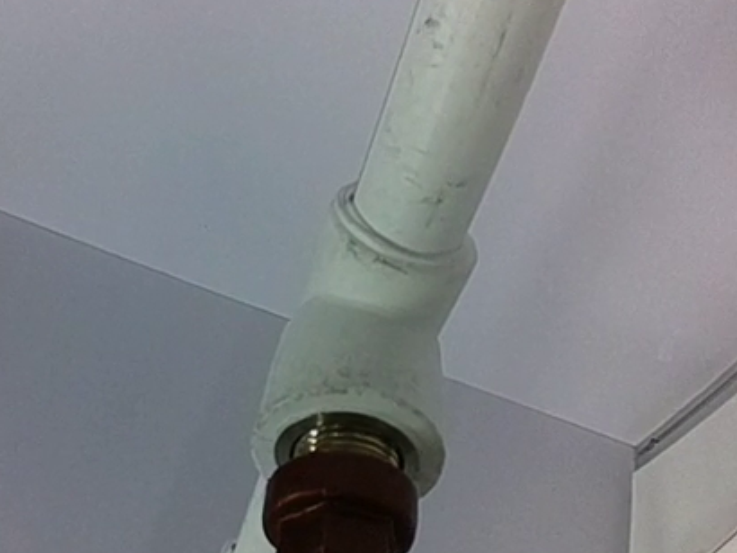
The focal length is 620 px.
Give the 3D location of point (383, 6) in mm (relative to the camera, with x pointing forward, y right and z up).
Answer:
(435, 14, 202)

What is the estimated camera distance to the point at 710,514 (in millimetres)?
498

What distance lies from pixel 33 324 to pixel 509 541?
1.869 feet

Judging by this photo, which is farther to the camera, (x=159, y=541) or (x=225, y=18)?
(x=159, y=541)

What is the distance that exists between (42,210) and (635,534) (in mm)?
799

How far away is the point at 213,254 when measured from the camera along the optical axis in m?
0.67

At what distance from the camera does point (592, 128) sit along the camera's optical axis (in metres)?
0.46

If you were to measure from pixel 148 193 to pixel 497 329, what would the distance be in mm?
396

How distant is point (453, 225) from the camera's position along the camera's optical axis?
117 millimetres

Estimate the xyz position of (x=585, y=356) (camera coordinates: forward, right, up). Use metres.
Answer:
(0.635, 0.233, -0.082)

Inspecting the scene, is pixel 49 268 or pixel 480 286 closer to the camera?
pixel 480 286

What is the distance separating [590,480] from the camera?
668 millimetres

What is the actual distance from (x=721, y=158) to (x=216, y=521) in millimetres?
546

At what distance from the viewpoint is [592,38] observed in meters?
0.41

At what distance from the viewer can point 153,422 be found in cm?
58.5

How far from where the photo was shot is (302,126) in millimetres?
528

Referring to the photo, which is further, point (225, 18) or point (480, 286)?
point (480, 286)
